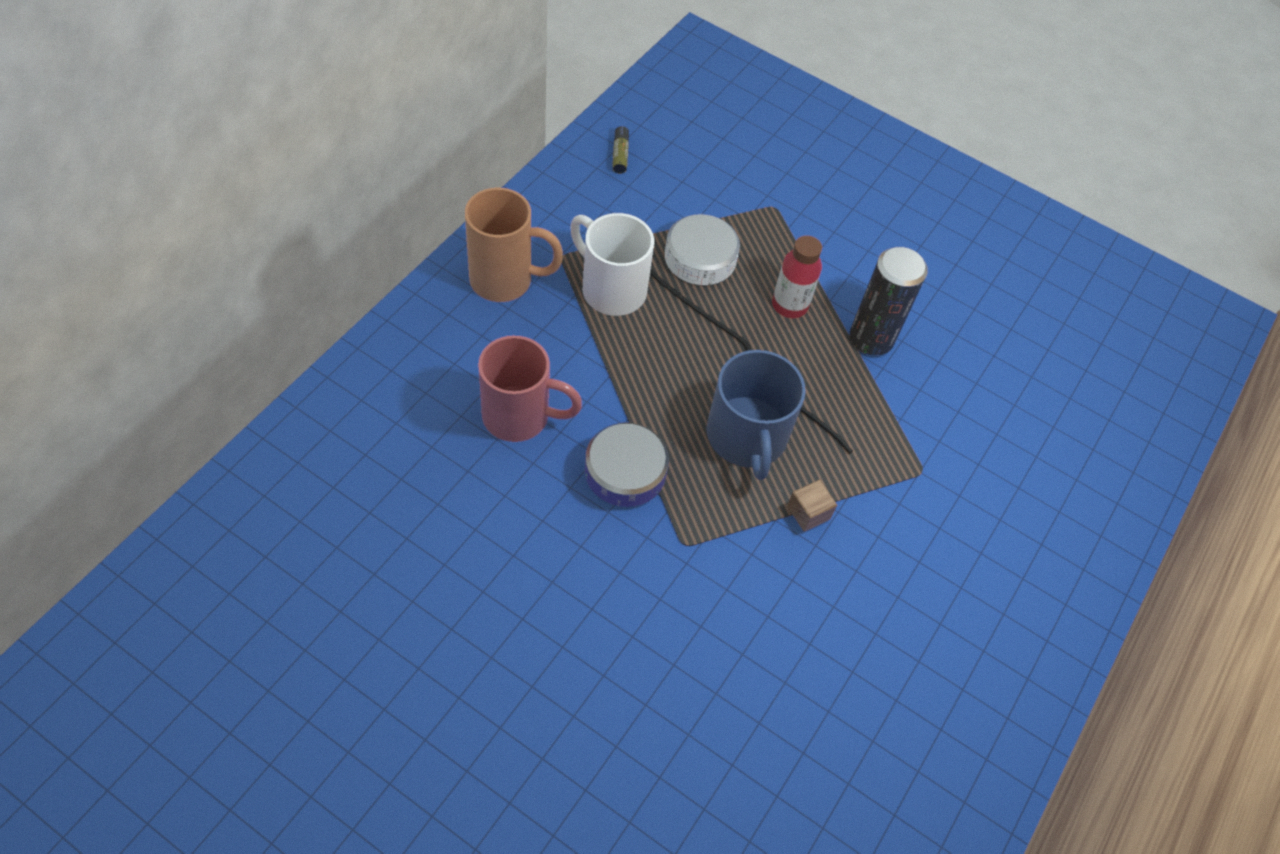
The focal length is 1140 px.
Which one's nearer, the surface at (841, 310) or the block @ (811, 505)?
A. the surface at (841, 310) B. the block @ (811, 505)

B

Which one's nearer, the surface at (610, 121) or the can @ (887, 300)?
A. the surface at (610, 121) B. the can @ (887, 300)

B

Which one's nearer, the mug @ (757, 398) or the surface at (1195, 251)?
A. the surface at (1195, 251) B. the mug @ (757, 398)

B

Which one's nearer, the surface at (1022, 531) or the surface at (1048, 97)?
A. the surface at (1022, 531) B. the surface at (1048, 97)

A

